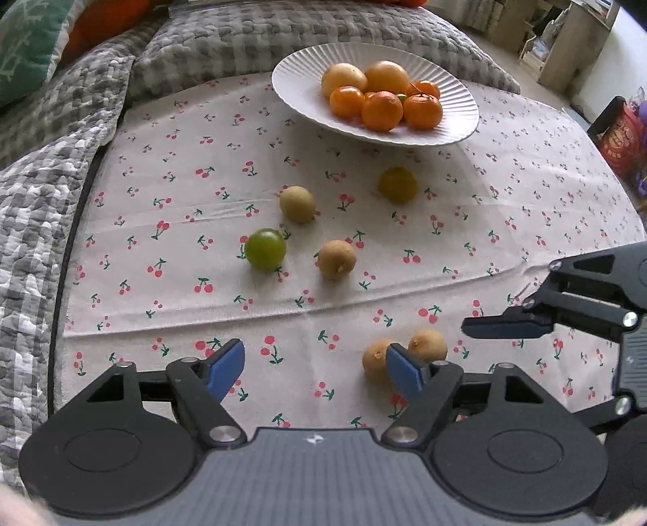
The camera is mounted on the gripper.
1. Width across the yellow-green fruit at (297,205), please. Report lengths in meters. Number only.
0.025
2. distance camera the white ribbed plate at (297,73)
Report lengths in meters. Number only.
0.266
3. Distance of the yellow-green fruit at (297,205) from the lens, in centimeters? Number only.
21.2
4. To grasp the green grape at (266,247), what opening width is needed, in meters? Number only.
0.026
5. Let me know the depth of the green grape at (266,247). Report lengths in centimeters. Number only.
19.5
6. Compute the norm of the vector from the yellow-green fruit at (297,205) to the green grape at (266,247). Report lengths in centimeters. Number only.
4.1
